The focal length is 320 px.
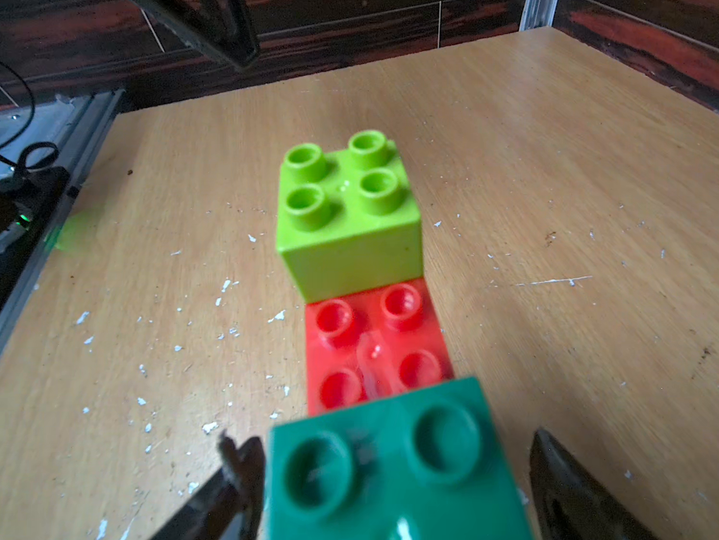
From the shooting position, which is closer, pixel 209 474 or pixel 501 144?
pixel 209 474

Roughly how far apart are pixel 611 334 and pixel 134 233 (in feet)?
1.35

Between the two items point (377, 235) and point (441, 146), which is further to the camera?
point (441, 146)

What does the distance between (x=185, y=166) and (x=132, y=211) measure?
3.03 inches

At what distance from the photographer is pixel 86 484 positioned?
20.0cm

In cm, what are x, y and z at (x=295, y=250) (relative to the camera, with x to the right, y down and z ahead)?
(-1.3, -0.4, 6.9)

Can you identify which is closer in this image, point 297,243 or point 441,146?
point 297,243

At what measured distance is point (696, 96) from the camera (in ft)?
1.16

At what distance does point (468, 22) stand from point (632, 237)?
1.689 feet

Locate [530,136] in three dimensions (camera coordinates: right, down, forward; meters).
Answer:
(0.193, -0.139, 0.343)

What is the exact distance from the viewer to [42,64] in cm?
53.3

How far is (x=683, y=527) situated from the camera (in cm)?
13.8

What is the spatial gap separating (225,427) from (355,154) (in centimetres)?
19.0

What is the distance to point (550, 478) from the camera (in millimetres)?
81

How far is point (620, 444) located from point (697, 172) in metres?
0.28

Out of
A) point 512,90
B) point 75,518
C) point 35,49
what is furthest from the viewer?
point 35,49

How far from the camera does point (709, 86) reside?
33.9 centimetres

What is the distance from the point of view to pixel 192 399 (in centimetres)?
22.0

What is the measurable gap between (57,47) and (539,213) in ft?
2.31

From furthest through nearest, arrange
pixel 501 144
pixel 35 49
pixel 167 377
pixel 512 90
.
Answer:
pixel 35 49
pixel 512 90
pixel 501 144
pixel 167 377

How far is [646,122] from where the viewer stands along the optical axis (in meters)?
0.33

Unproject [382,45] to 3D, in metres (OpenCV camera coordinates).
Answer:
(0.044, -0.376, 0.575)

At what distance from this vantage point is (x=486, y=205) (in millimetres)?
285
